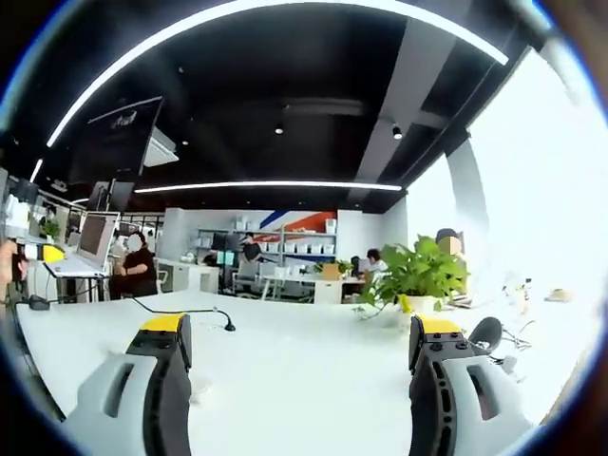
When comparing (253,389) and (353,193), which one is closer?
(253,389)

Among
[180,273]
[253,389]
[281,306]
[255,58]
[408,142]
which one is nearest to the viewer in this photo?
[253,389]

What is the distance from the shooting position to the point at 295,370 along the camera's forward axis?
0.36m

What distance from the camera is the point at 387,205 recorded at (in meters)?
4.91

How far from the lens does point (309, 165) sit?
3.74 meters

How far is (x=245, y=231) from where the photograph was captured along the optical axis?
17.096 feet

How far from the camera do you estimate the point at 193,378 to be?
0.839ft

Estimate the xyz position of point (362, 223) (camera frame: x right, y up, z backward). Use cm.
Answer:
(161.2, 9.6, -512.2)

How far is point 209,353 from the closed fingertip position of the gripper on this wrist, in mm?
423

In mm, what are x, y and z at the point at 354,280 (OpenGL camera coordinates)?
(805, -801, -2870)

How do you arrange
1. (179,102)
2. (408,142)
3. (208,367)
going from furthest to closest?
(408,142)
(179,102)
(208,367)

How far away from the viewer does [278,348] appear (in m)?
0.48

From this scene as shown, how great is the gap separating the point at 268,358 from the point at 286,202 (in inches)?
203.42

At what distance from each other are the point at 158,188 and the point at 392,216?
585.6 cm

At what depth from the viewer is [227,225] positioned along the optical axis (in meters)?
5.25

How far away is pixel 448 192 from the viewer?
2295mm

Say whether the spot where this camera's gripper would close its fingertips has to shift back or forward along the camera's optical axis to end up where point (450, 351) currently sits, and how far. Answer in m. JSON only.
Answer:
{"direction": "back", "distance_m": 0.071}

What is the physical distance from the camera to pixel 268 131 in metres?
2.80

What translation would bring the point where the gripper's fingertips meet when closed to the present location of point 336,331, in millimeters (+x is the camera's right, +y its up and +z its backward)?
(116, -316, -516)

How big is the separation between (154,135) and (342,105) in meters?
2.75

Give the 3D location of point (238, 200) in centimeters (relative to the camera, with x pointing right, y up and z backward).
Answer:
(-172.4, 73.4, -536.2)

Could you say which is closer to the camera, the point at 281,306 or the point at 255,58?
the point at 281,306

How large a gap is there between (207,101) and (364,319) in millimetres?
2883

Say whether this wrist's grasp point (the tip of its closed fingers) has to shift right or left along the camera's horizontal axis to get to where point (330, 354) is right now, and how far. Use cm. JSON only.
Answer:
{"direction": "right", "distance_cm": 6.4}

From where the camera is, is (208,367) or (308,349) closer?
(208,367)

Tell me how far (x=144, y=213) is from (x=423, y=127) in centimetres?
701.2

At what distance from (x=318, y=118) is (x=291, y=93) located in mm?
575
